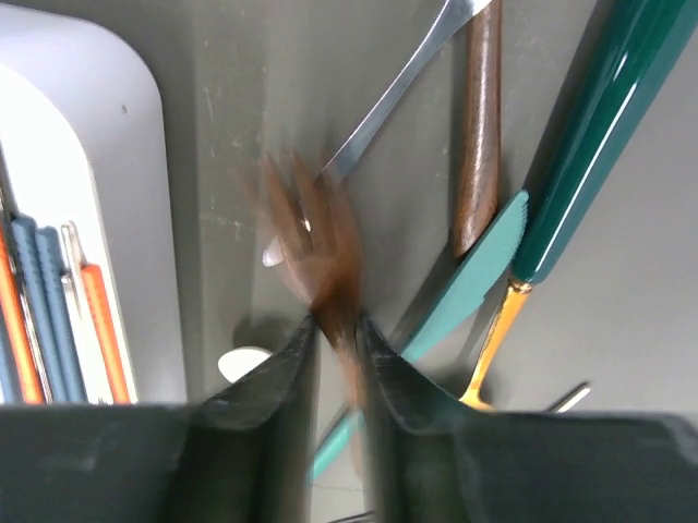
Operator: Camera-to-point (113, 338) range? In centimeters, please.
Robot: 15.0
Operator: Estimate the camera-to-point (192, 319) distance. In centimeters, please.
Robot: 15.1
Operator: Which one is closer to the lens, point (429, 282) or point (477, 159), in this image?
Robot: point (477, 159)
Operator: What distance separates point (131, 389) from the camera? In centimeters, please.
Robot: 11.5
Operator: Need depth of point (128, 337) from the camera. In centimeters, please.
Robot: 11.0
